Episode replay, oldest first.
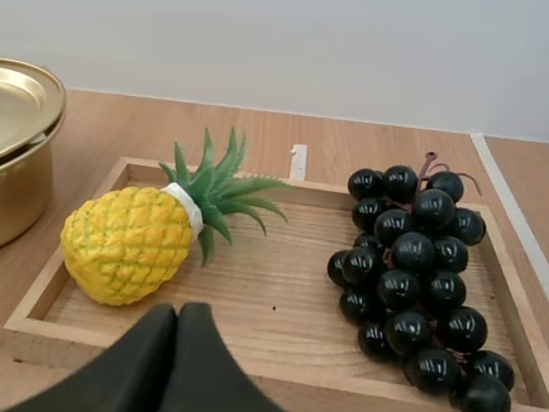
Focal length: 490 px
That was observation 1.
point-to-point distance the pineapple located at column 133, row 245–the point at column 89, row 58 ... 30.9 cm
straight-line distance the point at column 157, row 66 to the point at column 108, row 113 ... 6.6 cm
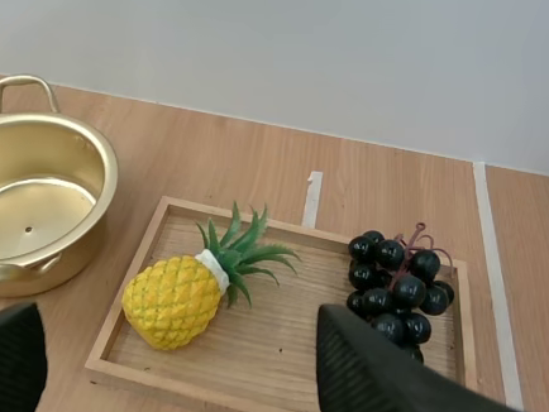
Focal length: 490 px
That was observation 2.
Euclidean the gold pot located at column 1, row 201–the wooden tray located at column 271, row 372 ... 27.7 cm
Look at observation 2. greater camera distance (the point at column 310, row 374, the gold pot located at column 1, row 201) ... The gold pot located at column 1, row 201
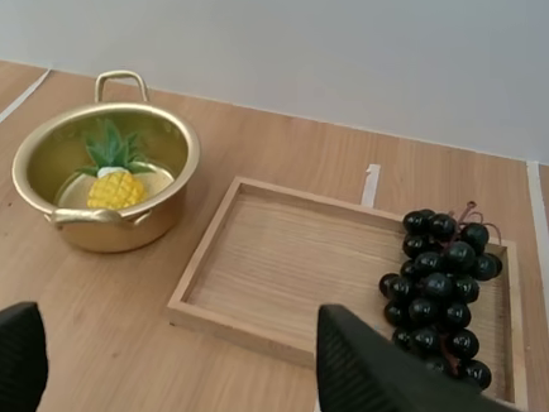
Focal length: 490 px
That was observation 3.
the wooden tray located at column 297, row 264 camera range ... 43.4 cm
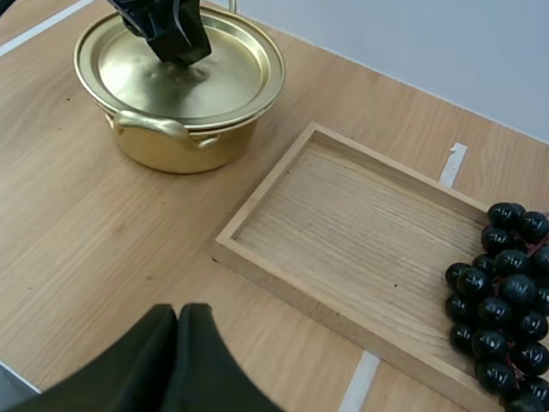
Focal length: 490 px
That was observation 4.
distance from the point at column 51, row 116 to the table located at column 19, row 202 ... 10.1 cm
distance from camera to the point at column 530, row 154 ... 50.3 cm
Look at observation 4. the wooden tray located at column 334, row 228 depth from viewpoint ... 39.7 cm
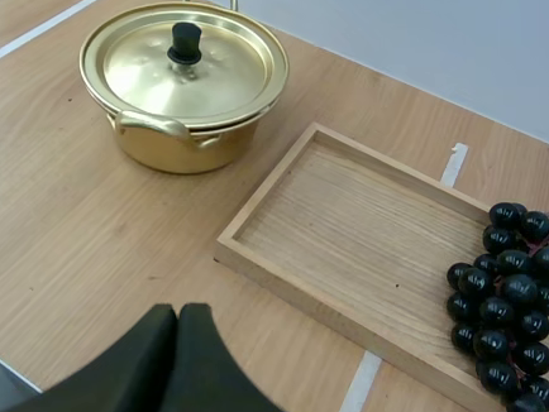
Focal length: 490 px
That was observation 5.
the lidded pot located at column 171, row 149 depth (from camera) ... 37.6 cm
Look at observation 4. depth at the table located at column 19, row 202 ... 37.3 cm
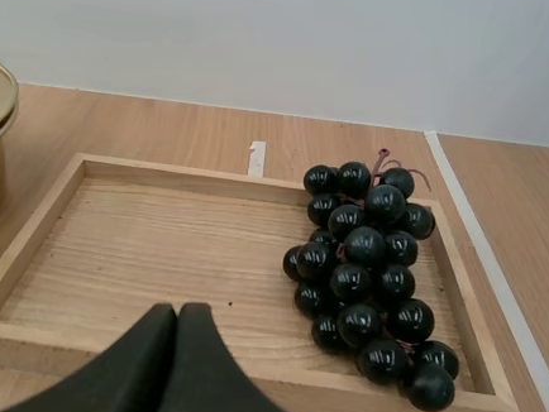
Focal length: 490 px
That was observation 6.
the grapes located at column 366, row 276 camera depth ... 24.4 cm
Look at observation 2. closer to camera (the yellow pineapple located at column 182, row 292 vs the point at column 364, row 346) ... The point at column 364, row 346
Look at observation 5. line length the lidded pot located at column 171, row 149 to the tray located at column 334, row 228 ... 14.2 cm
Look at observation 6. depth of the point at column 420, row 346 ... 23.7 cm
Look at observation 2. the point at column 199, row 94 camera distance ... 52.3 cm
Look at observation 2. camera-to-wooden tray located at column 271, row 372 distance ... 35.2 cm
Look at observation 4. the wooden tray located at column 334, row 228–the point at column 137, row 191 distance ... 16.3 cm
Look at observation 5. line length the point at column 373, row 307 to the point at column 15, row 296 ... 25.0 cm
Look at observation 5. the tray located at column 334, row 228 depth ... 39.7 cm
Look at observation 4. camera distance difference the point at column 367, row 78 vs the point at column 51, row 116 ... 10.7 cm
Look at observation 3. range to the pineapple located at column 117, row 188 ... 42.2 cm
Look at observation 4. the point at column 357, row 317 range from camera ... 33.5 cm
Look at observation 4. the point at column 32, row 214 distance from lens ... 36.9 cm
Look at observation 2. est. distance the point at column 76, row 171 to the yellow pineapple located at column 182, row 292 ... 18.3 cm
